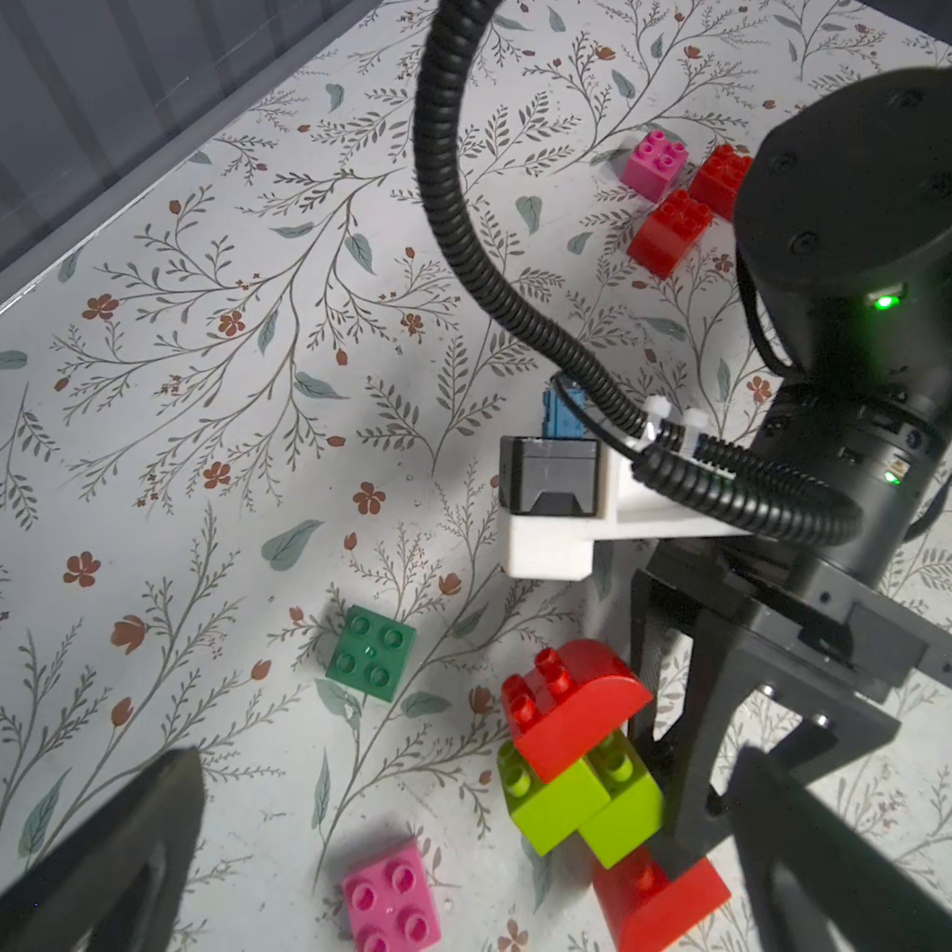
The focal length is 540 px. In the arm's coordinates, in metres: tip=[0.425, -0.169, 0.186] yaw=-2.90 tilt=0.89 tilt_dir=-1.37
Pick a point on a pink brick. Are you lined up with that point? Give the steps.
Pink brick: pixel (392, 902)
Going straight down, the gripper lands at: (437, 740)
Gap right in the picture ≈ -0.017 m
Gap up in the picture ≈ -0.053 m
Picture right, in the arm's axes = (cos(yaw), sin(yaw)) = (cos(-2.90), sin(-2.90)) = (-0.971, -0.239)
Picture up, in the arm's axes = (-sin(yaw), cos(yaw)) = (0.239, -0.971)
Move = gap right × picture right + gap up × picture up = -0.017 × (-0.971, -0.239) + (-0.053) × (0.239, -0.971) = (0.004, 0.056) m
New position = tip + move = (0.425, -0.169) + (0.004, 0.056) = (0.429, -0.113) m
Distance to move = √(0.004² + 0.056²) = 0.056 m
Lined up (within 0.02 m)? 0.056 ≥ 0.02, so no
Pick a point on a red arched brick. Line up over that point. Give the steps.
Red arched brick: pixel (581, 712)
Going straight down, the gripper lands at: (437, 740)
Gap right in the picture ≈ 0.048 m
Gap up in the picture ≈ 0.010 m
Picture right, in the arm's axes = (cos(yaw), sin(yaw)) = (cos(-2.90), sin(-2.90)) = (-0.971, -0.239)
Picture up, in the arm's axes = (-sin(yaw), cos(yaw)) = (0.239, -0.971)
Move = gap right × picture right + gap up × picture up = 0.048 × (-0.971, -0.239) + 0.010 × (0.239, -0.971) = (-0.044, -0.021) m
New position = tip + move = (0.425, -0.169) + (-0.044, -0.021) = (0.381, -0.190) m
Distance to move = √((-0.044)² + (-0.021)²) = 0.049 m
Already lined up (within 0.02 m)? 0.049 ≥ 0.02, so no
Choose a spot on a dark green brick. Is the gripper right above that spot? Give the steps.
Dark green brick: pixel (371, 652)
Going straight down, the gripper lands at: (437, 740)
Gap right in the picture ≈ -0.031 m
Gap up in the picture ≈ 0.034 m
Picture right, in the arm's axes = (cos(yaw), sin(yaw)) = (cos(-2.90), sin(-2.90)) = (-0.971, -0.239)
Picture up, in the arm's axes = (-sin(yaw), cos(yaw)) = (0.239, -0.971)
Move = gap right × picture right + gap up × picture up = -0.031 × (-0.971, -0.239) + 0.034 × (0.239, -0.971) = (0.038, -0.026) m
New position = tip + move = (0.425, -0.169) + (0.038, -0.026) = (0.463, -0.195) m
Distance to move = √(0.038² + (-0.026)²) = 0.046 m
Lined up (within 0.02 m)? 0.046 ≥ 0.02, so no
